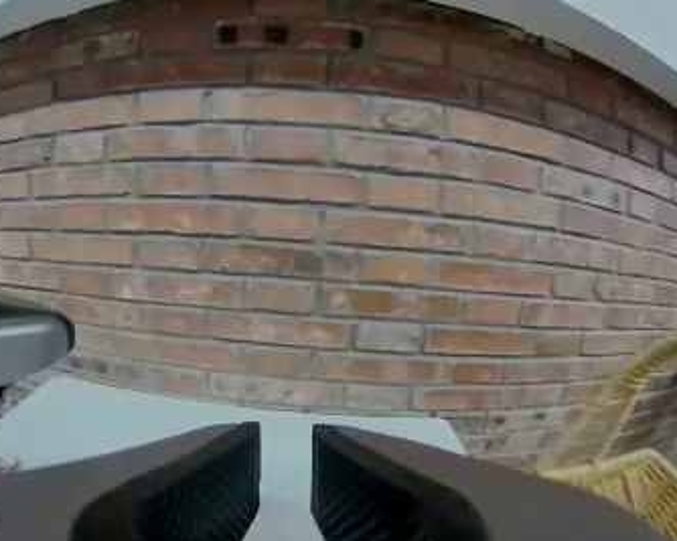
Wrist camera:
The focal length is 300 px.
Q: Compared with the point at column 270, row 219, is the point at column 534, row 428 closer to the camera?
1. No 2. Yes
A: 1.
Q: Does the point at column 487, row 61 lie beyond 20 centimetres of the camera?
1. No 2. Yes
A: 2.
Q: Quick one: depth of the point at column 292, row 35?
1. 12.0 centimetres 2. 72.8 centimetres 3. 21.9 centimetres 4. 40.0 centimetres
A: 4.
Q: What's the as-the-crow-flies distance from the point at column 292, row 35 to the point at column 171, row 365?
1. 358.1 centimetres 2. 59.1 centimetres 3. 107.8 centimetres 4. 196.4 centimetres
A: 2.
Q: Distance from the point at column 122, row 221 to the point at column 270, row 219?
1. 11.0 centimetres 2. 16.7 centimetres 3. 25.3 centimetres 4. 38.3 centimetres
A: 3.
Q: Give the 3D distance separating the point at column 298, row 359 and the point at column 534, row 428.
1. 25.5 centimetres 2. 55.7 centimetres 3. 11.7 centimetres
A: 2.
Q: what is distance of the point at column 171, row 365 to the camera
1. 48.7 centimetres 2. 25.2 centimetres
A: 1.
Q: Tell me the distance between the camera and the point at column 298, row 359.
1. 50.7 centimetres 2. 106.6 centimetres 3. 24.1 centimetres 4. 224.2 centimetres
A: 1.
